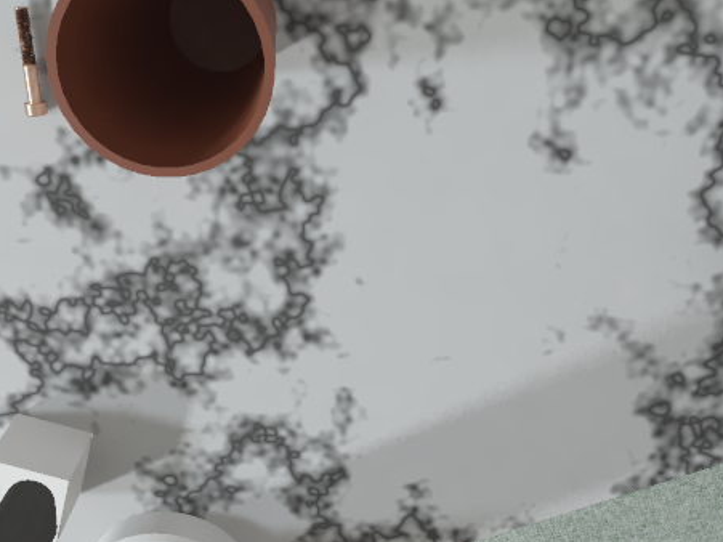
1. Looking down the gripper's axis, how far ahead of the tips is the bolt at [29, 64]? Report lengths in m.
about 0.265 metres
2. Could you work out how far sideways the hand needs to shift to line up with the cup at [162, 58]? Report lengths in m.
left by 0.070 metres
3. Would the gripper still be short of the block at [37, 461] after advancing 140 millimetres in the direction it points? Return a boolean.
true
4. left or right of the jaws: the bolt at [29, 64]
left
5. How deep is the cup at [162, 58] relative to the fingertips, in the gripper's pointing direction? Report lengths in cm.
about 24.2 centimetres
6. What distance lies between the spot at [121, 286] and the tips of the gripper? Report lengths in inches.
about 12.0 inches
